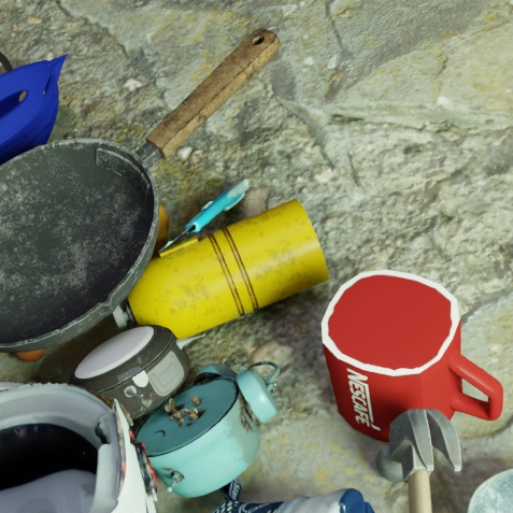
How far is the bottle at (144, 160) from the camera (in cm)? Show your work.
Edges: (52, 142), (157, 252)
Actual span ≈ 13.3 cm
Apparent span = √((157 − 52)² + (252 − 142)²) = 152 px
Focal length ≈ 990 px
Depth = focal length × actual span ÷ apparent span = 990 × 13.3 ÷ 152 = 86.6 cm
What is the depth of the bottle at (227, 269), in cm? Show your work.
Edges: (130, 314), (316, 235)
Actual span ≈ 15.9 cm
Apparent span = √((316 − 130)² + (314 − 235)²) = 202 px
Depth = focal length × actual span ÷ apparent span = 990 × 15.9 ÷ 202 = 77.9 cm
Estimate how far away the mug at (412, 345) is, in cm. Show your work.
Edges: (331, 386), (503, 386)
Actual span ≈ 11.6 cm
Apparent span = 503 − 331 = 172 px
Depth = focal length × actual span ÷ apparent span = 990 × 11.6 ÷ 172 = 66.8 cm
